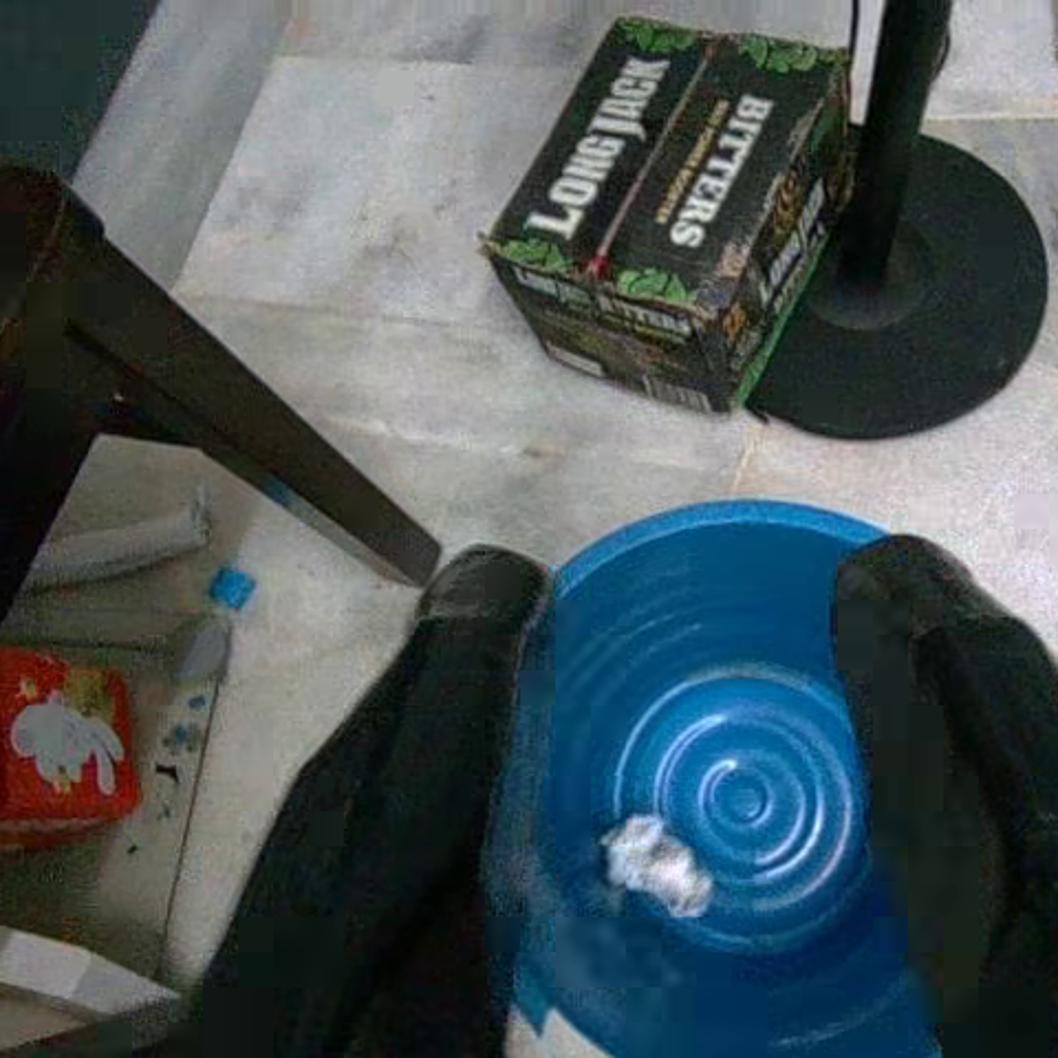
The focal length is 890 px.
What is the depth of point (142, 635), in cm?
70.2
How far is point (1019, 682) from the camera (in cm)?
6.9
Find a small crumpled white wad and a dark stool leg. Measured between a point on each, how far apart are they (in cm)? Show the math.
Small crumpled white wad: pixel (655, 865), depth ≈ 57.5 cm
Dark stool leg: pixel (206, 419), depth ≈ 41.4 cm
Offset in the image plane ≈ 34.6 cm
Depth offset = 57.5 - 41.4 = 16.1 cm
Straight-line distance = sqrt(offset in the image plane^2 + depth offset^2) = sqrt(34.6^2 + 16.1^2) = 38.2 cm
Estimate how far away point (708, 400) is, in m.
0.66
